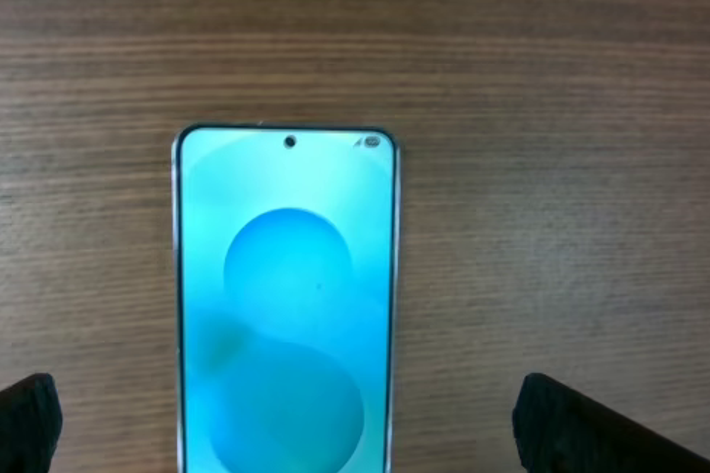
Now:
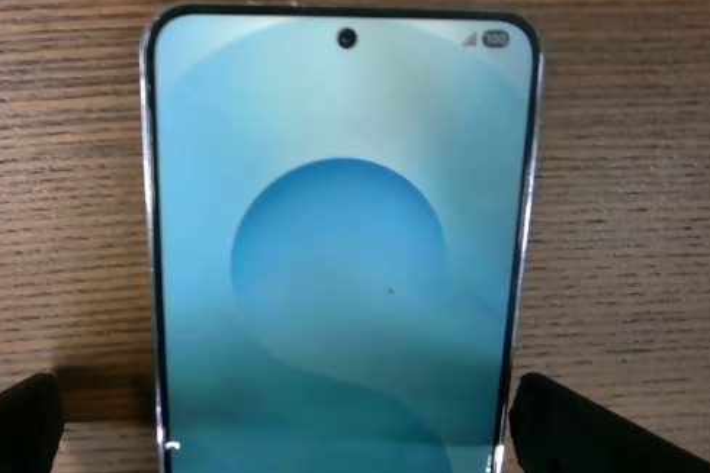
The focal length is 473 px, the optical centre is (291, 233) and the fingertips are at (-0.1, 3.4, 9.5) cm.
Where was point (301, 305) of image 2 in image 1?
[267, 295]
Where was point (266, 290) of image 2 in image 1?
[248, 286]
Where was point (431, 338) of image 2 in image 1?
[345, 315]
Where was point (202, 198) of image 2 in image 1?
[208, 232]
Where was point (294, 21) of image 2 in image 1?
[260, 132]
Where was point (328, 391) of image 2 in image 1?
[285, 349]
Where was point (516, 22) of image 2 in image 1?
[383, 132]
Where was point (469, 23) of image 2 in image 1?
[358, 133]
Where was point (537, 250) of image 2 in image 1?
[409, 261]
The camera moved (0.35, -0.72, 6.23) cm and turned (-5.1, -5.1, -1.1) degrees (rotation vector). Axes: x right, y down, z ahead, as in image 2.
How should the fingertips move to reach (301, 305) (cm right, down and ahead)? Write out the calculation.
In image 1: (267, 295)
Lens distortion: small
Without the rotation = (267, 295) rotated by (5.1, 5.1, 1.1) degrees = (308, 252)
Shift in y = 252 − 305 = -53 px
Pixels from centre = 252 − 233 = 19 px
Depth = (focal length × move down − pixels from centre × move ahead) / shift = (473 × (-0.72) − 19 × 6.23) / (-53) = (-340.56 − 118.37) / (-53) = -458.93 / (-53) = 8.7 cm
Right of the camera = (x − centre x) × depth / focal length = (301 − 291) × 8.7 / 473 = 0.2 cm
Down from the camera = (y − centre y) × depth / focal length = (305 − 233) × 8.7 / 473 = 1.3 cm
From the fingertips = (right, down, depth) − fingertips = (0.2, 1.3, 8.7) − (-0.1, 3.4, 9.5) = (0.3, -2.1, -0.8) cm
Between the fingers? no
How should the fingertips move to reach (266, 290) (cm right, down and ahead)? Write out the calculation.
In image 1: (248, 286)
Lens distortion: small
Without the rotation = (248, 286) rotated by (5.1, 5.1, 1.1) degrees = (290, 243)
Shift in y = 243 − 290 = -47 px
Pixels from centre = 243 − 233 = 10 px
Depth = (focal length × move down − pixels from centre × move ahead) / shift = (473 × (-0.72) − 10 × 6.23) / (-47) = (-340.56 − 62.3) / (-47) = -402.86 / (-47) = 8.6 cm
Right of the camera = (x − centre x) × depth / focal length = (266 − 291) × 8.6 / 473 = -0.5 cm
Down from the camera = (y − centre y) × depth / focal length = (290 − 233) × 8.6 / 473 = 1.0 cm
From the fingertips = (right, down, depth) − fingertips = (-0.5, 1.0, 8.6) − (-0.1, 3.4, 9.5) = (-0.4, -2.4, -0.9) cm
Between the fingers? no
